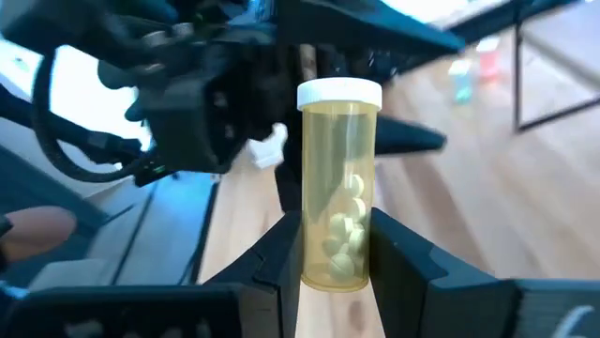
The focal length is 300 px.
Between the surface at (333, 178) and the surface at (277, 270), the distance is 3.7 cm.
distance from the surface at (383, 127) to the surface at (140, 190) is roughly 294.5 cm
Checking the surface at (383, 127) against the surface at (555, 98), the farther from the camera turns out to be the surface at (555, 98).
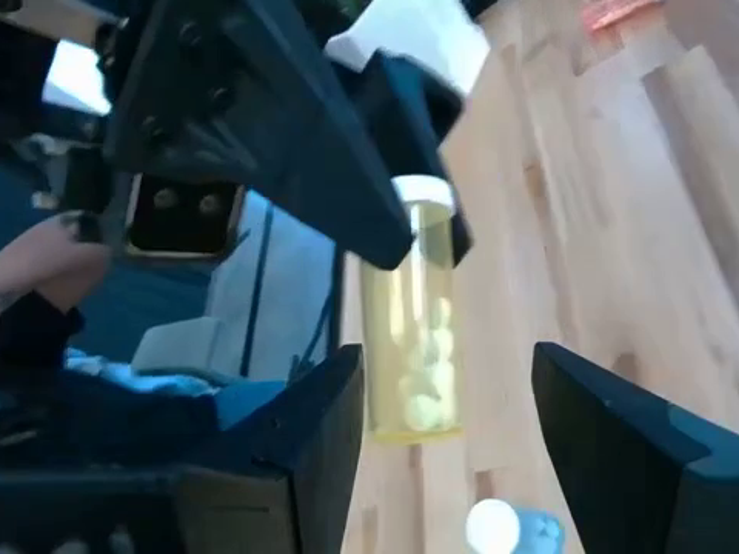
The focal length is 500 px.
Between the surface at (644, 199) and the surface at (647, 420), the distance is 30.0 cm.
distance from the surface at (721, 442) to the surface at (598, 374) is roughly 2.6 cm
Checking the surface at (710, 126) against the surface at (647, 420), the farther from the camera turns out to be the surface at (710, 126).
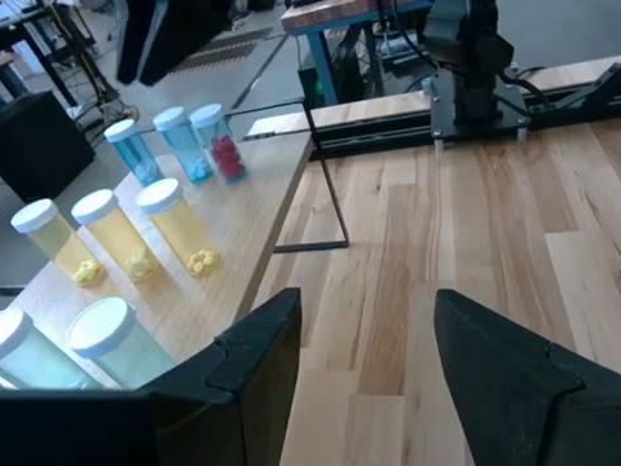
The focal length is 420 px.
Between the surface at (167, 399) and the surface at (239, 197), the distance is 30.5 cm.
distance from the surface at (159, 60) to the surface at (585, 170) is roughly 44.4 cm
Checking the surface at (167, 399) against the surface at (585, 170), the farther from the camera turns out to be the surface at (585, 170).
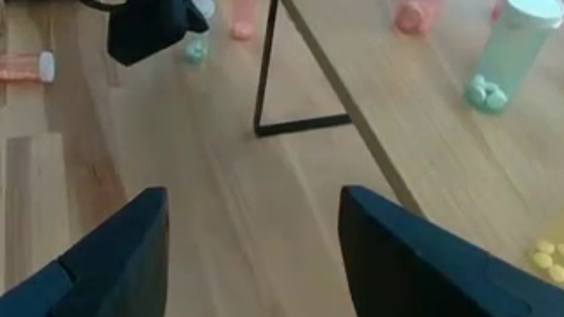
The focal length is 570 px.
Between the surface at (392, 209) and the surface at (517, 166), the distance is 21.4 cm.
distance from the surface at (58, 188) to the surface at (319, 134) is roughly 22.0 cm
Checking the surface at (526, 30) against the surface at (319, 134), the farther from the camera turns out to be the surface at (319, 134).
